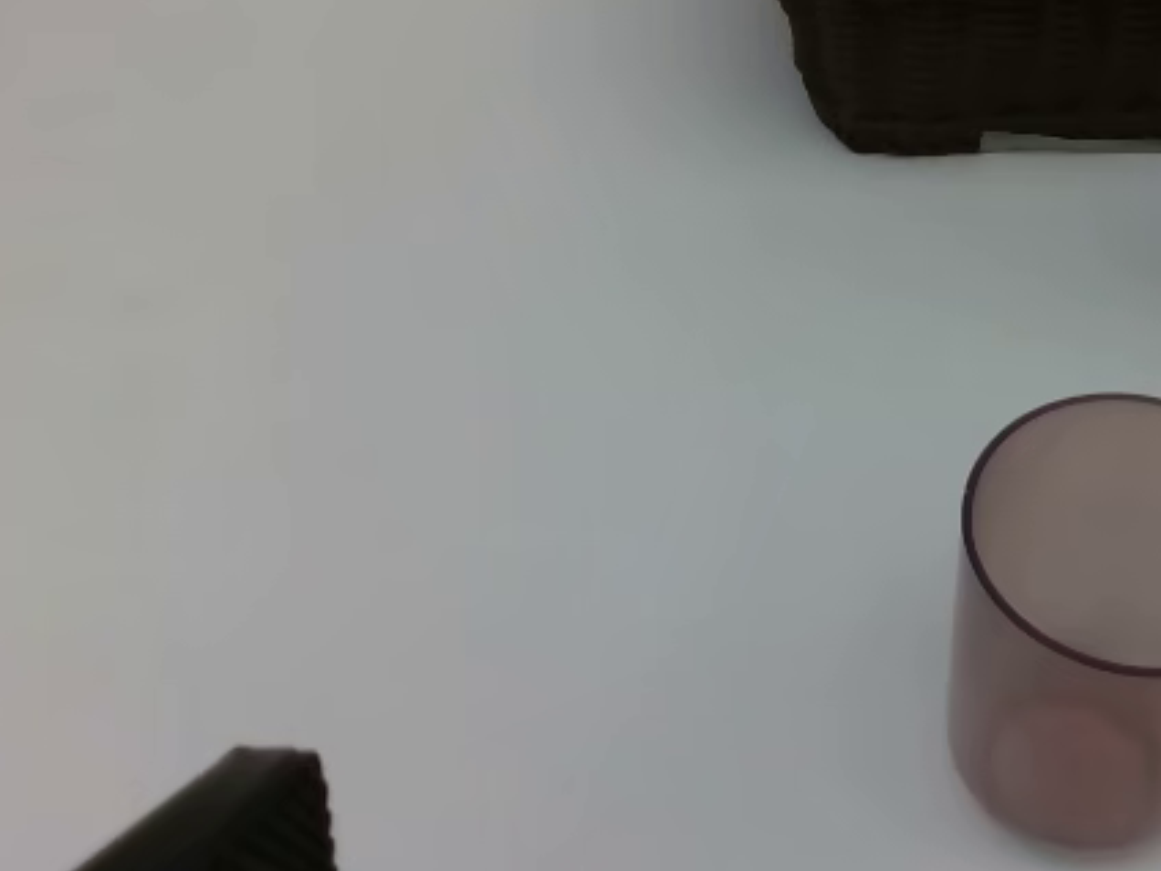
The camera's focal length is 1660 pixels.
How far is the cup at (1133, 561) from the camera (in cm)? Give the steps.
True span: about 10.0 cm
Edge pixels: (1114, 846), (1144, 398)
Span in the image = sqrt((1144 - 1114)^2 + (846 - 398)^2) = 449 px
Distance from the camera = focal length * true span / span in the image = 1660 * 10.0 / 449 = 37.0 cm
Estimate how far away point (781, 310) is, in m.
0.491
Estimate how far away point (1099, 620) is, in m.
0.398
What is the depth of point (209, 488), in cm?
44.1
